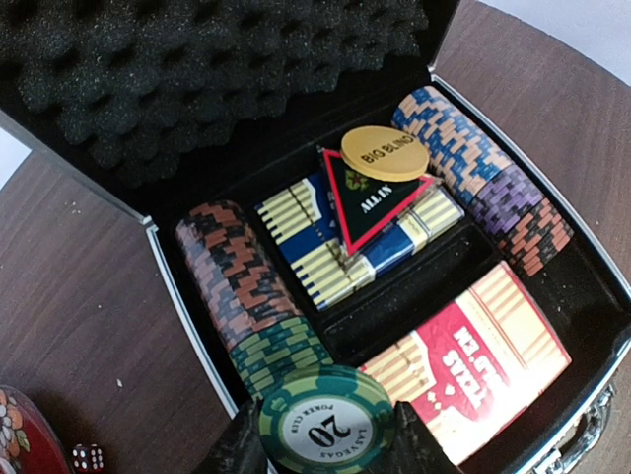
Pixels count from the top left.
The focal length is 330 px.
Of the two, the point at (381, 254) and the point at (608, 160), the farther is the point at (608, 160).
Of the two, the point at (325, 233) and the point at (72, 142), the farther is the point at (325, 233).
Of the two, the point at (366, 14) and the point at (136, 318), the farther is the point at (136, 318).
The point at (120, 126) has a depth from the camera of 112 millimeters.
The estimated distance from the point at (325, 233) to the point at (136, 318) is 128 millimeters.
